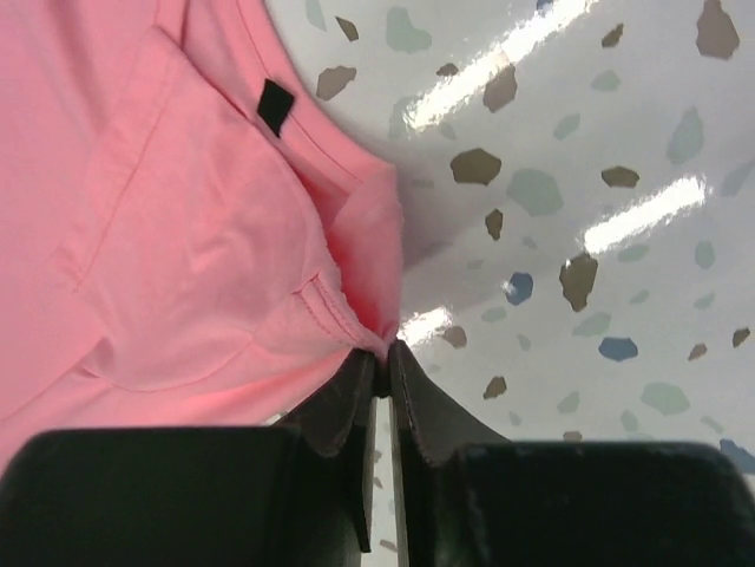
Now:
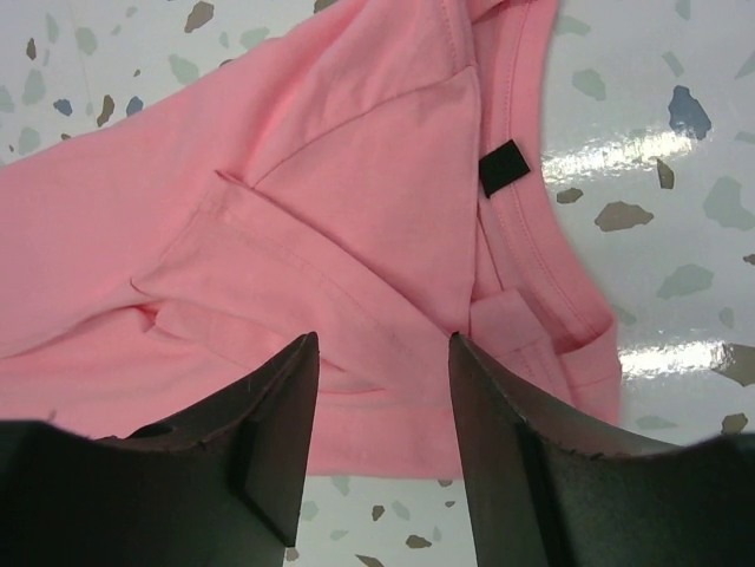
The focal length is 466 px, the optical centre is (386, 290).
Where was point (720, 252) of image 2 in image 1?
[417, 76]
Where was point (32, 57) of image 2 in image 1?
out of view
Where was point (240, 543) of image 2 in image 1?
on the gripper
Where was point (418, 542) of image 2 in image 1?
hidden
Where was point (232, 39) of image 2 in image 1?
out of view
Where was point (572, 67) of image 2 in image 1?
out of view
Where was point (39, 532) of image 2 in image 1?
on the gripper
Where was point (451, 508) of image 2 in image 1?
hidden
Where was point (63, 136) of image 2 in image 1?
out of view
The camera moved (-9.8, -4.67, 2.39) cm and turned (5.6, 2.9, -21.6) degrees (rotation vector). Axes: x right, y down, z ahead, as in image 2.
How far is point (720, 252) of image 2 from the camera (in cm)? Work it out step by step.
Match in image 1: (417, 76)
Lens distortion: small
Corrected for the turn = (417, 76) rotated by (-5.6, -2.9, 21.6) degrees = (458, 150)
Disparity in x = 458 - 720 = -262 px
Pixels from centre = 458 - 386 = 72 px
Depth = (focal length * move right - pixels from centre * move ahead) / disparity = (466 * (-9.8) - 72 * 2.39) / (-262) = (-4566.8 - 172.08) / (-262) = -4738.88 / (-262) = 18.1 cm
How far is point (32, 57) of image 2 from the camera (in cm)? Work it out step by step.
Match in image 1: out of view, so can't triangulate
Depth: about 28.5 cm
